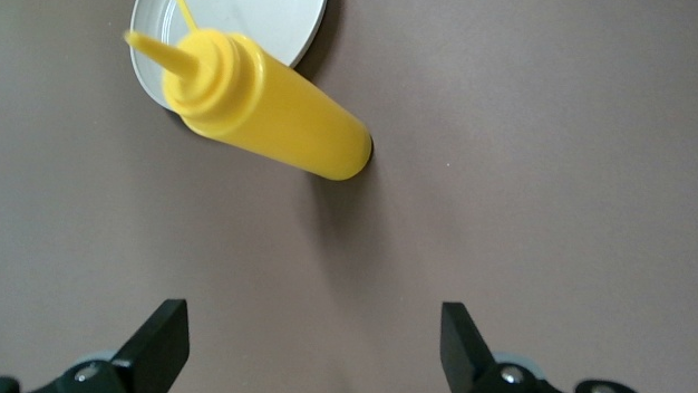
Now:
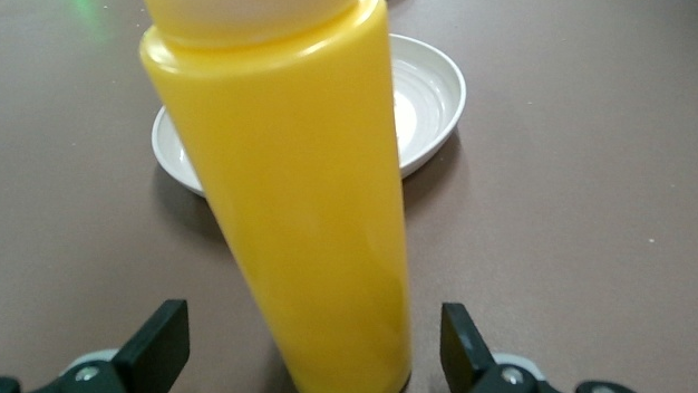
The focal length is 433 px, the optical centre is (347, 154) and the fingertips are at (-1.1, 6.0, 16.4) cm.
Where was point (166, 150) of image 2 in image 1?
[149, 83]
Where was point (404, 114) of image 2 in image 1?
out of view
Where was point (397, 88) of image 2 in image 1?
out of view
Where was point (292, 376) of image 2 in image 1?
[321, 175]
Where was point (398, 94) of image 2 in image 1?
out of view
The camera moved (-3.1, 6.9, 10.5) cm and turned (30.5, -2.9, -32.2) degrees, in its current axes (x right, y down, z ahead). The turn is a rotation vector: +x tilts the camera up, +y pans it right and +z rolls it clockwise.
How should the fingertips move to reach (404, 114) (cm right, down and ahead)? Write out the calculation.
In image 1: out of view, so can't triangulate
Depth by eye ≈ 27.9 cm
Right of the camera = (x − centre x) × depth ÷ focal length = (404 − 347) × 27.9 ÷ 433 = 3.7 cm
Down from the camera = (y − centre y) × depth ÷ focal length = (114 − 154) × 27.9 ÷ 433 = -2.6 cm
Offset = (right, down, depth) − fingertips = (3.7, -2.6, 27.9) − (-1.1, 6.0, 16.4) = (4.8, -8.6, 11.5) cm
Between the fingers? no
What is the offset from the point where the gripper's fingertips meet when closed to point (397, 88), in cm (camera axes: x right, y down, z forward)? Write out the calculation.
In image 1: out of view, so can't triangulate
Depth by eye ≈ 30.7 cm
Right of the camera = (x − centre x) × depth ÷ focal length = (397 − 347) × 30.7 ÷ 433 = 3.5 cm
Down from the camera = (y − centre y) × depth ÷ focal length = (88 − 154) × 30.7 ÷ 433 = -4.7 cm
Offset = (right, down, depth) − fingertips = (3.5, -4.7, 30.7) − (-1.1, 6.0, 16.4) = (4.6, -10.7, 14.3) cm
Between the fingers? no
